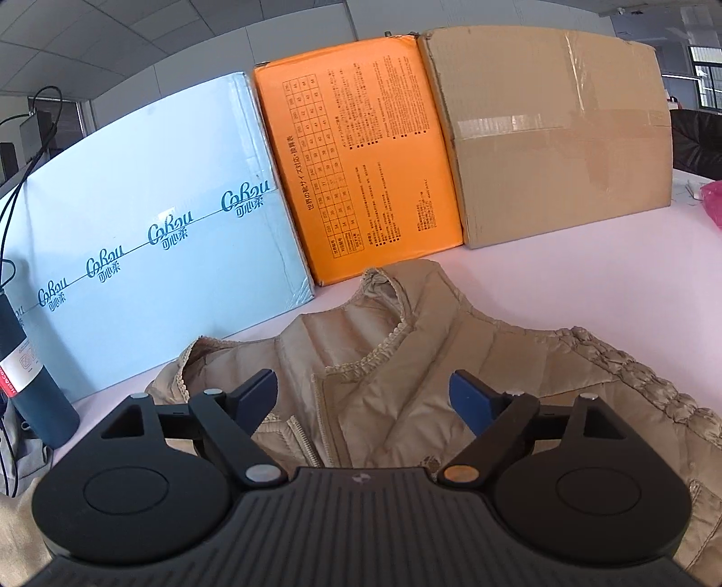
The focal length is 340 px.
How far from the camera would you say the light blue box at (149, 235) is? In centimeters, please. 30.1
Where in the image can you see the pale pink table? (587, 280)
Looking at this photo, what's the depth of the brown cardboard box at (555, 149)? In centimeters, please. 35.0
Point to a beige quilted vest, then give the depth in centimeters. (388, 384), 20.8 centimeters
how far away is point (434, 102) from the camera in this shot
In centimeters, please. 35.7
What's the camera's distance to point (546, 245)? In centimeters, please. 37.6
